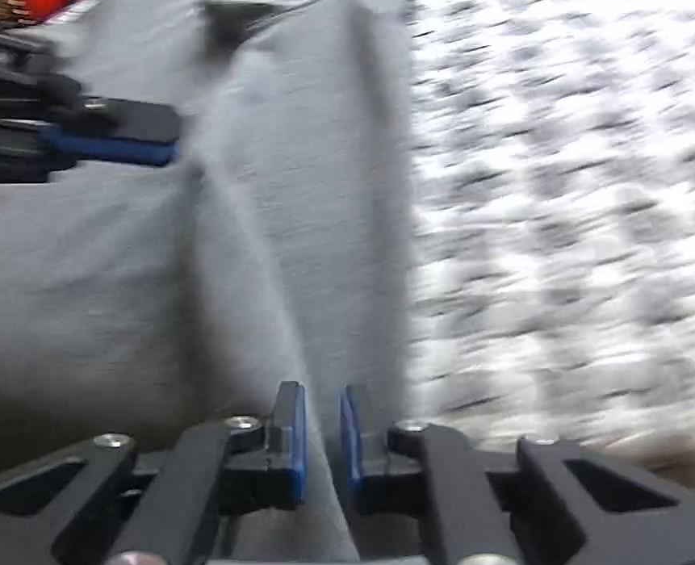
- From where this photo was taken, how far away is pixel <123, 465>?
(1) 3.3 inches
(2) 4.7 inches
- (1) 3.3 inches
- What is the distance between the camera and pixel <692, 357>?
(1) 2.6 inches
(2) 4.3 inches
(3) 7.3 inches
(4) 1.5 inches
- (3) 7.3 inches
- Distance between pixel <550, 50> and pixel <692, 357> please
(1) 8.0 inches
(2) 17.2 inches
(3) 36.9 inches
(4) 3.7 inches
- (1) 8.0 inches
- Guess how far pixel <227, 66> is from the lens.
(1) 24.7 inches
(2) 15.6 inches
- (2) 15.6 inches
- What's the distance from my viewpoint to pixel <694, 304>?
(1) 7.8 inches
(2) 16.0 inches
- (1) 7.8 inches
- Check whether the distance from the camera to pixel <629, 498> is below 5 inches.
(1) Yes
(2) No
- (1) Yes
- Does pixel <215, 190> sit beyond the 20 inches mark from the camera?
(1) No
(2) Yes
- (1) No
